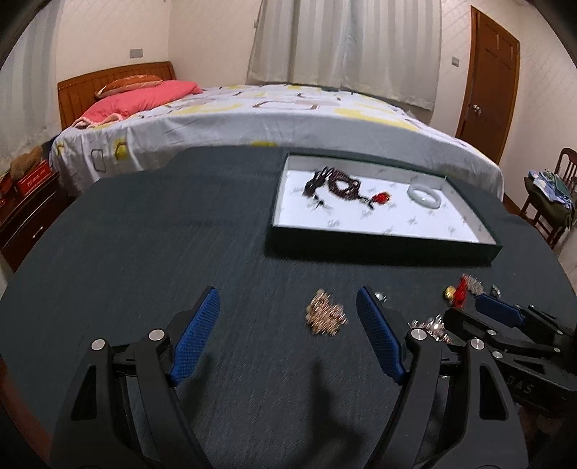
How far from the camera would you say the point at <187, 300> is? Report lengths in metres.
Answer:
approximately 0.180 metres
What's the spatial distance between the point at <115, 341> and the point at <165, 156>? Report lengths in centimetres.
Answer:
approximately 61.8 centimetres
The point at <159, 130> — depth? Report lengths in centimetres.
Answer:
approximately 57.1 centimetres
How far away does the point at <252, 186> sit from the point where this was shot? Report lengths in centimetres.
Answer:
approximately 33.7 centimetres
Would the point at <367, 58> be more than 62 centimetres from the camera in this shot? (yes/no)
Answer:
yes
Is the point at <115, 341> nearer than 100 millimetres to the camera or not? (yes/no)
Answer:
no
